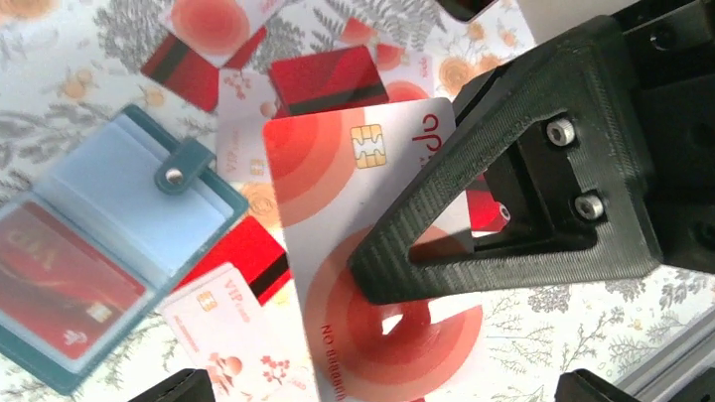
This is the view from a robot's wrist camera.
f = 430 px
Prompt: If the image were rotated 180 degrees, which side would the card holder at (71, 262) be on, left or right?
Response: right

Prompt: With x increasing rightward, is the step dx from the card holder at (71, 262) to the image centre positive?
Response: yes

